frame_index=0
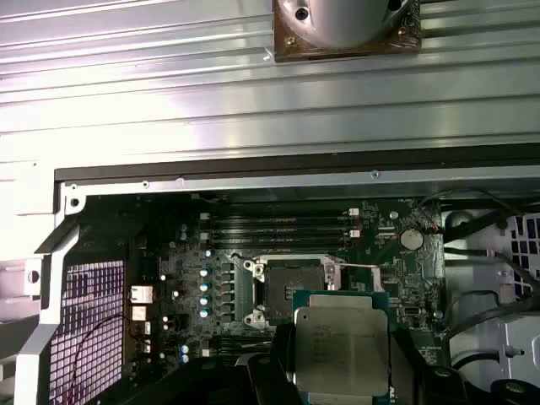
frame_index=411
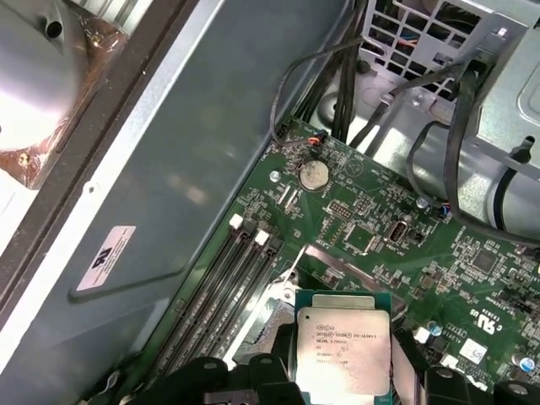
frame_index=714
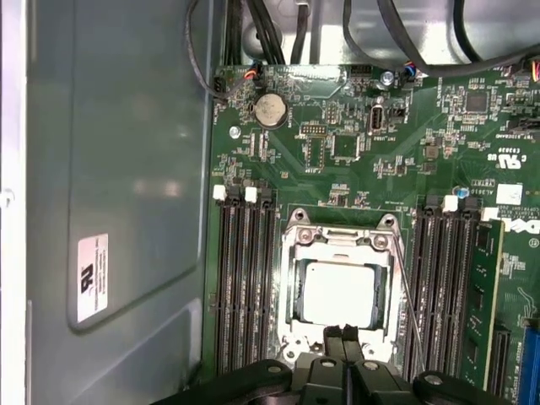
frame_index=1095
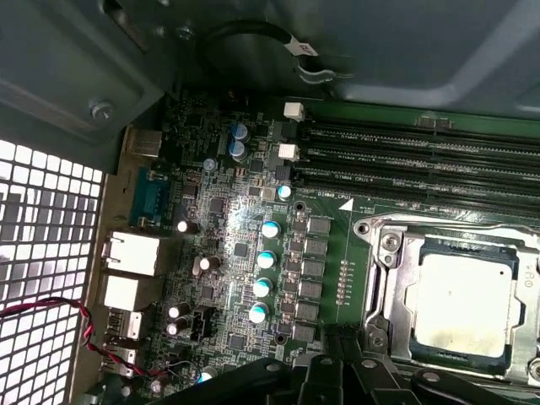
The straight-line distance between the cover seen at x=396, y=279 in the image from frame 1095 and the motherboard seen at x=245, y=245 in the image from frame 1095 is 7.4 centimetres.
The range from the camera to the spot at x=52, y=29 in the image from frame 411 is 26.8 centimetres.
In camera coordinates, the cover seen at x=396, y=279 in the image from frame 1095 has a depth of 15.4 centimetres.
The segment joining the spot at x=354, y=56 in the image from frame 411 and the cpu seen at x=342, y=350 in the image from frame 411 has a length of 19.4 centimetres.
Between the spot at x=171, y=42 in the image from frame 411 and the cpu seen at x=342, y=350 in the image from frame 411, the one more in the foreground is the spot at x=171, y=42 in the image from frame 411.
